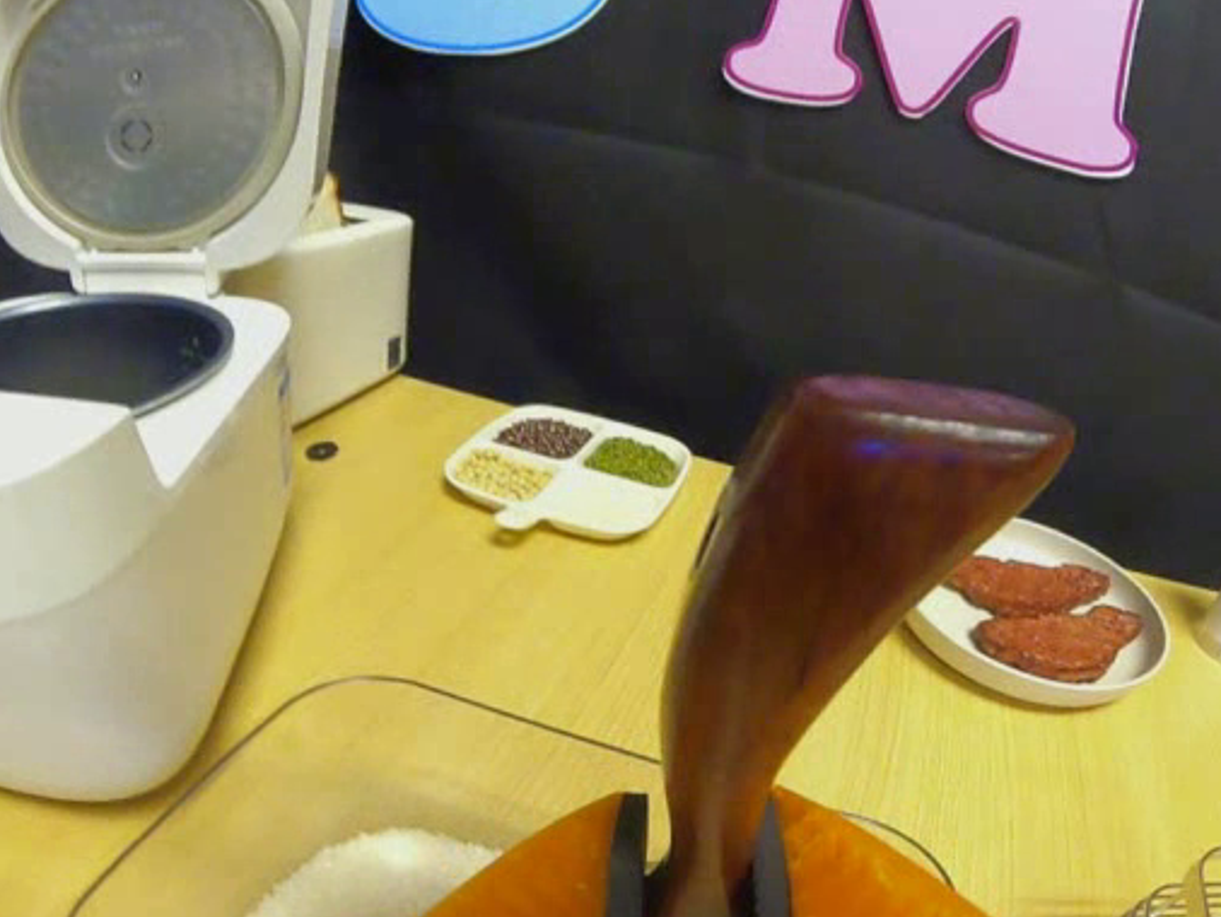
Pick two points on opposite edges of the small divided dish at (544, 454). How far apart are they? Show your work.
Real size ≈ 17.0 cm
Edges: (448, 460), (681, 482)
Size in the image = √((681 - 448)² + (482 - 460)²) = 234 px
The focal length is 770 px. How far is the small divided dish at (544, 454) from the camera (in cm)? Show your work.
Depth = focal length × real size / size in the image = 770 × 17.0 / 234 = 55.9 cm
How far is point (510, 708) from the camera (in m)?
0.346
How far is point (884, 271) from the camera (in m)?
0.628
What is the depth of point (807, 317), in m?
0.659
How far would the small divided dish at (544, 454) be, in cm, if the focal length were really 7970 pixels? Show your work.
Depth = focal length × real size / size in the image = 7970 × 17.0 / 234 = 579.0 cm
